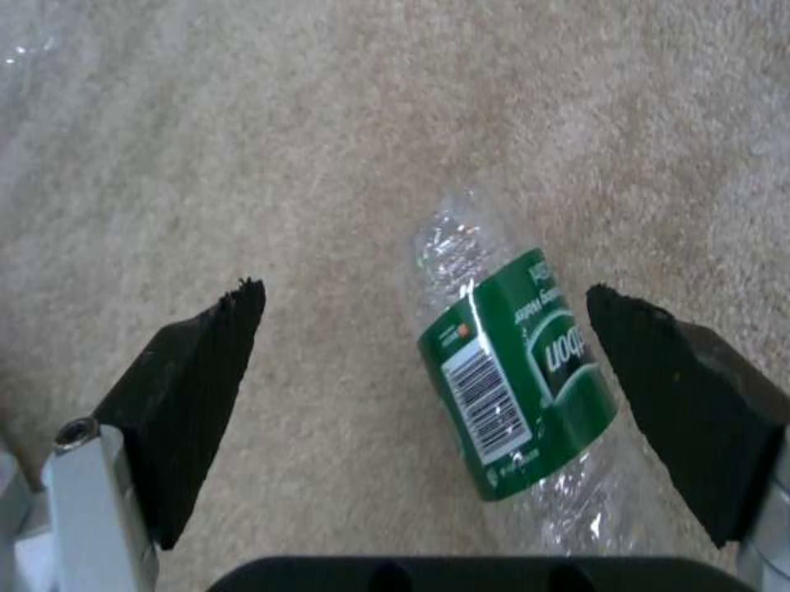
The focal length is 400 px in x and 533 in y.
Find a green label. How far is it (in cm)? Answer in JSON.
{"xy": [517, 376], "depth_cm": 12.9}
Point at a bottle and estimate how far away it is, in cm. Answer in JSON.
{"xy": [566, 486], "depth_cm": 12.9}
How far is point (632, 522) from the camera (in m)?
0.138
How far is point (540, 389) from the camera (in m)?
0.128
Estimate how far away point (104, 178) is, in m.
0.262
